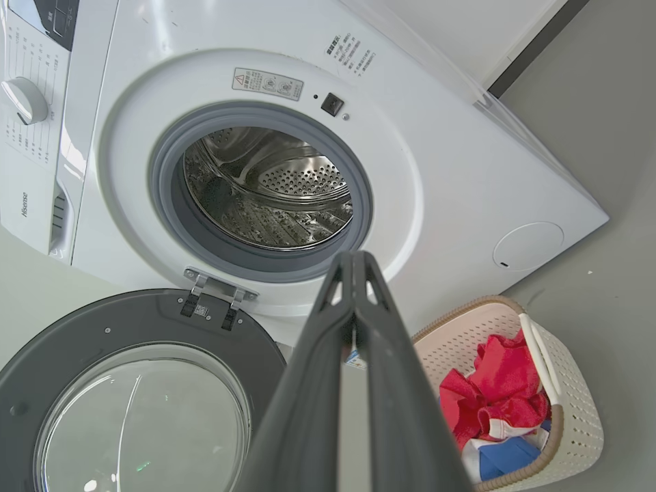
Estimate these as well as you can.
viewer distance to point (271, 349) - 0.652 meters
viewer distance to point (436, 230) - 0.519 meters
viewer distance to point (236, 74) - 0.397 meters
